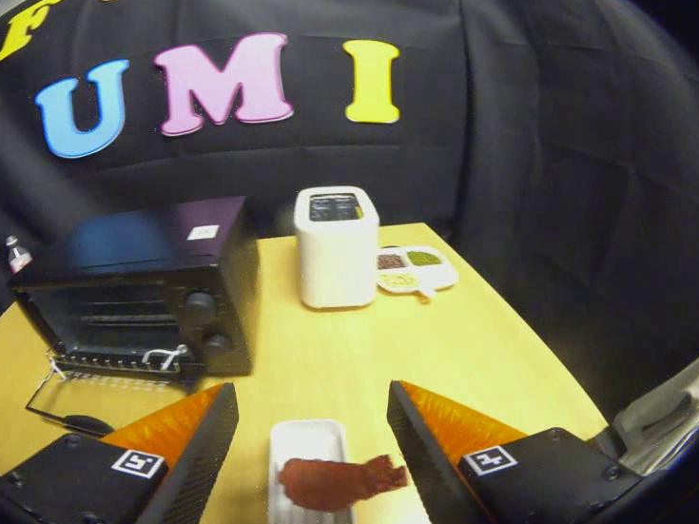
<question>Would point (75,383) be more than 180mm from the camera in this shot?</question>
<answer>Yes</answer>
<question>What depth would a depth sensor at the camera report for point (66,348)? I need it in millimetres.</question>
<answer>307mm</answer>
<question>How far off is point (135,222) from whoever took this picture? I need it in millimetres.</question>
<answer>376mm</answer>
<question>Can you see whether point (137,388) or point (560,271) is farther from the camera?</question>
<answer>Point (560,271)</answer>
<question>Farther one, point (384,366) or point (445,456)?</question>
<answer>Point (384,366)</answer>
